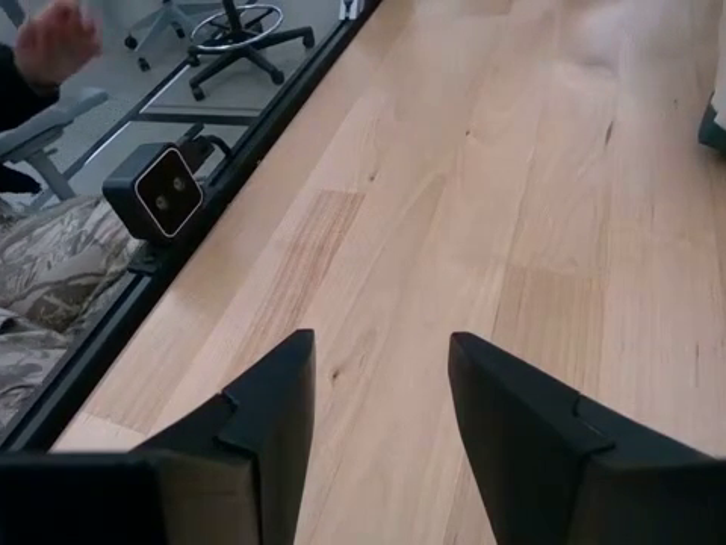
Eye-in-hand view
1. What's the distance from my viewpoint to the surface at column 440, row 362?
8.7 inches
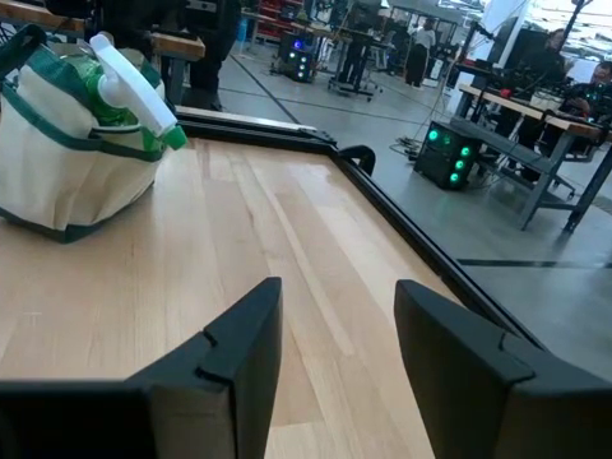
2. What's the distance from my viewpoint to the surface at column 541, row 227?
120.4 inches
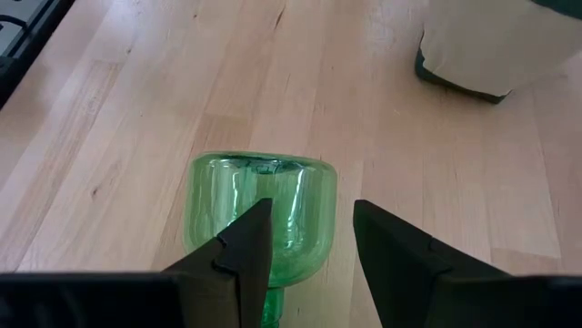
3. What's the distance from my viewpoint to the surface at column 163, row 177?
9.0 inches
